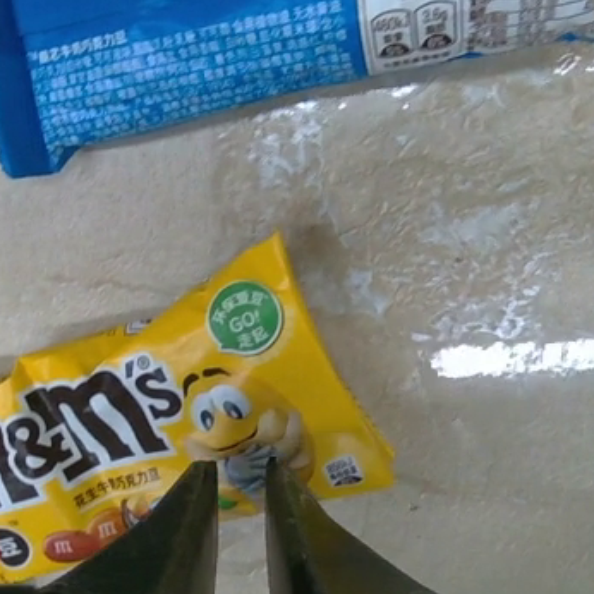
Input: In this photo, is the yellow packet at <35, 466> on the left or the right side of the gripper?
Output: left
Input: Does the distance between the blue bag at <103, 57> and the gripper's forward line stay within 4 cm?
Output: No.
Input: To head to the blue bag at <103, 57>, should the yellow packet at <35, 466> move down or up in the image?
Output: up
